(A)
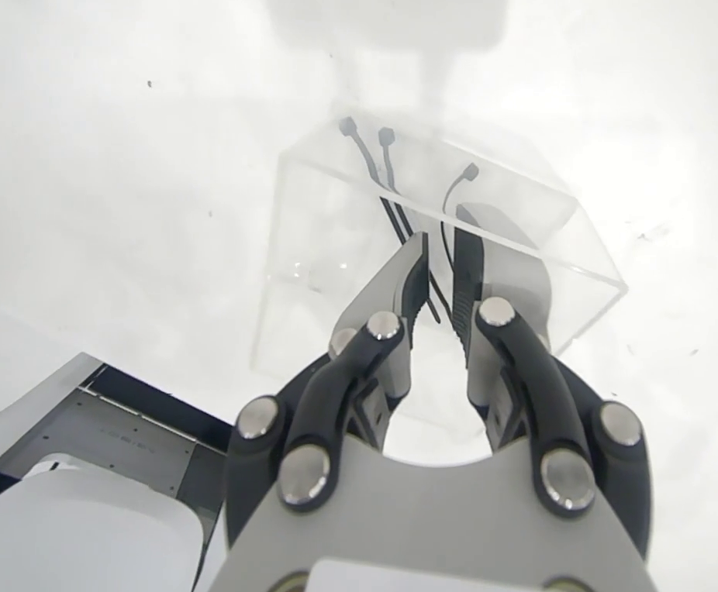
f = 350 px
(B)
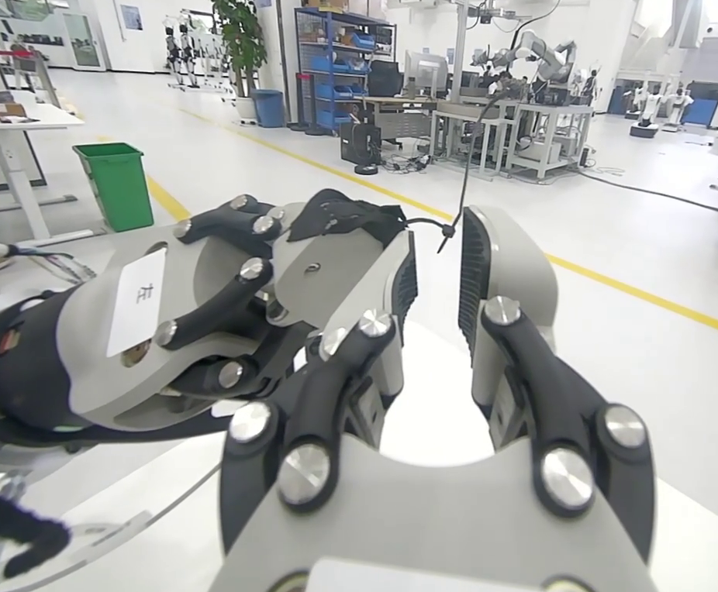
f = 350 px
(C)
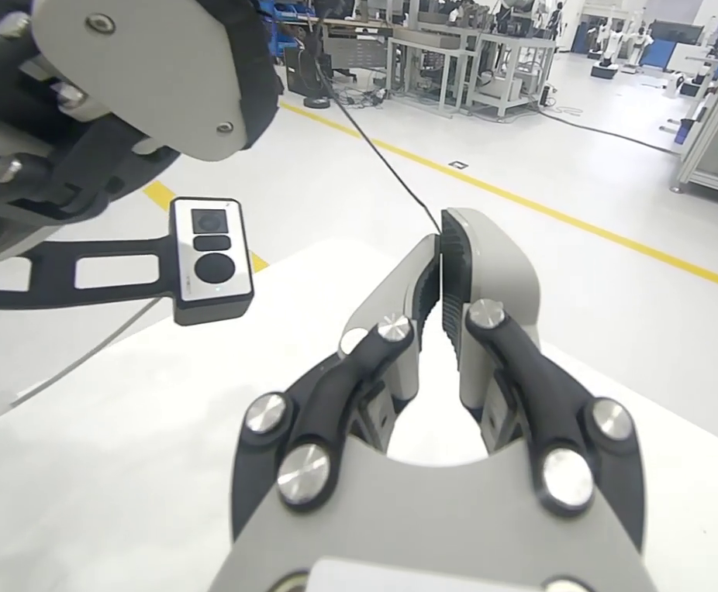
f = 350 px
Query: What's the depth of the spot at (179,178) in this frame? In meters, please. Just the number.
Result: 2.101
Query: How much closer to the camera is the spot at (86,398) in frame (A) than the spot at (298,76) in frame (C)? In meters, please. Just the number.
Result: 2.776
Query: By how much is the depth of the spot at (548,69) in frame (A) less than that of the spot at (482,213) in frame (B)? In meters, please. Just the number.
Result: 0.028
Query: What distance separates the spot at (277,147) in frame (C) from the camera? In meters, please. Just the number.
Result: 2.523
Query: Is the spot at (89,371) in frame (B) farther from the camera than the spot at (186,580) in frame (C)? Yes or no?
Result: No
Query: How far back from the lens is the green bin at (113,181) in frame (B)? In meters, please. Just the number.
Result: 2.184
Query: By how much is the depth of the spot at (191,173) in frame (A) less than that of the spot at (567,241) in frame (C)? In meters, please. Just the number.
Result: 1.524
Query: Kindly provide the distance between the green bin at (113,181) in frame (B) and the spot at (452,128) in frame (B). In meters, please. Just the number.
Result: 3.360
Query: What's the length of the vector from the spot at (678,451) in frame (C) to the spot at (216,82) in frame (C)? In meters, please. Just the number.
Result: 0.449
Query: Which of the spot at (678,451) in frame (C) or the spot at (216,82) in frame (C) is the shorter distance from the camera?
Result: spot at (216,82) in frame (C)
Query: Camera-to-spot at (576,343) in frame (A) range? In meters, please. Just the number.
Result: 0.152
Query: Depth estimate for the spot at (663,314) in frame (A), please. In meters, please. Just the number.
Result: 0.126
